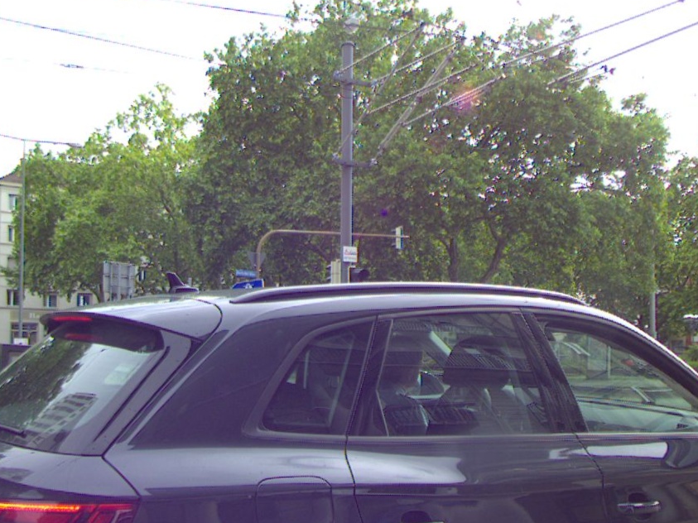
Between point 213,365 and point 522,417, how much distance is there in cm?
124

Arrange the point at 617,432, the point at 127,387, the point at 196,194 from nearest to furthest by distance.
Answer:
the point at 127,387 < the point at 617,432 < the point at 196,194

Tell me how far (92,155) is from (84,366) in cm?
6655

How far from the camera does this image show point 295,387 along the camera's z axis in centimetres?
235

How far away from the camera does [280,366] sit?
228 cm

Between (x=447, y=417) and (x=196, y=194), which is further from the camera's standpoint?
(x=196, y=194)

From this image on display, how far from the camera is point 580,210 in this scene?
126ft

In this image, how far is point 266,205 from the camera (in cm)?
4627

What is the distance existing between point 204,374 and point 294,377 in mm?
329

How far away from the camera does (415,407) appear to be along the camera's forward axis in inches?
143

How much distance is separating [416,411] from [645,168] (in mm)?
42109

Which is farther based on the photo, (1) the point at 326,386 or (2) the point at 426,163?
(2) the point at 426,163

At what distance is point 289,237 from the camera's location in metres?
50.9

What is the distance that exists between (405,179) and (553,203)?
22.2ft

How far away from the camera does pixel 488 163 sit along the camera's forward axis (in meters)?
37.7

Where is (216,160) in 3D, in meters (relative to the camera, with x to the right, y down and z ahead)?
(-8.45, -6.13, 51.57)

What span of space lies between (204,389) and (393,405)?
1.66m

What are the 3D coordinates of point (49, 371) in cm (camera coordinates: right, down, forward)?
(-109, 38, 286)

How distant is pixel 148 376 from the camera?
2.17m

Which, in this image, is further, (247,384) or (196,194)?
(196,194)

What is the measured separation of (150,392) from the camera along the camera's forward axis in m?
2.06

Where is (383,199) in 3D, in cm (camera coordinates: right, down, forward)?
(150, -262, 3738)

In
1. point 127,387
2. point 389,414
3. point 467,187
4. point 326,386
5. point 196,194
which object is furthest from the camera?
point 196,194
